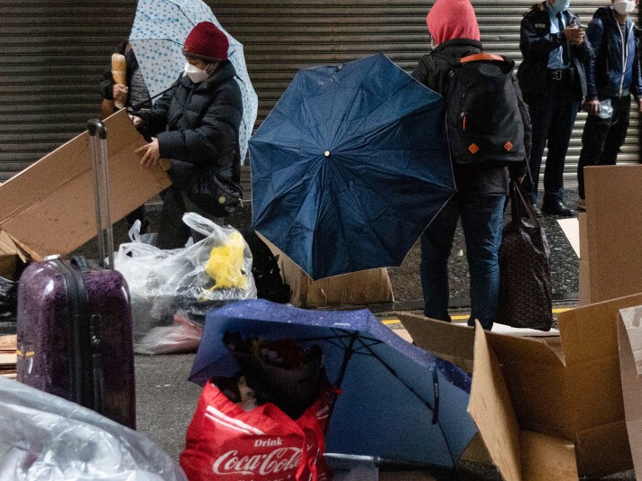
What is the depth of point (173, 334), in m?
5.152
